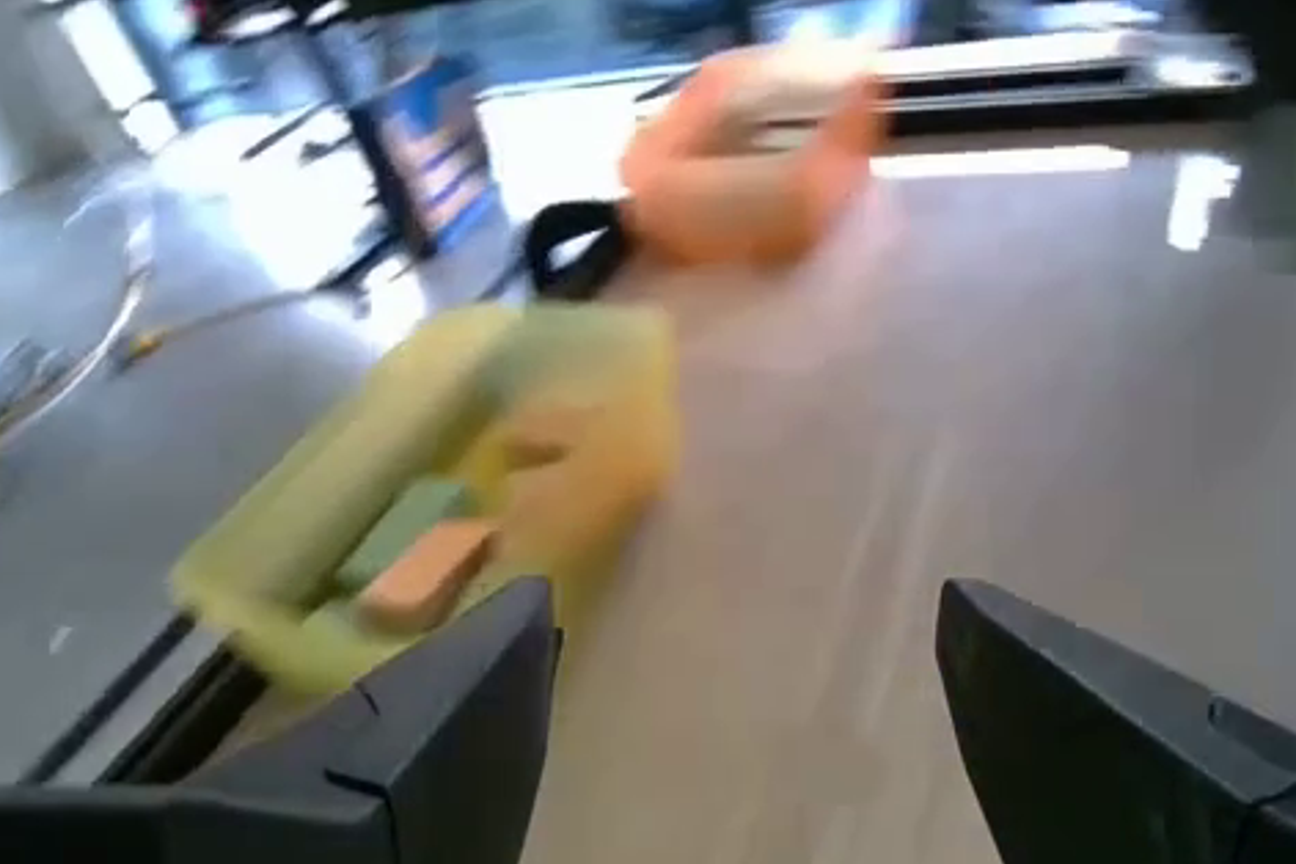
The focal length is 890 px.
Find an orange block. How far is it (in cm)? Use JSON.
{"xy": [405, 598], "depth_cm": 33.2}
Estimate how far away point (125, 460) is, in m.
2.285
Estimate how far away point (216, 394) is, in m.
2.444
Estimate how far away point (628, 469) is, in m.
0.360
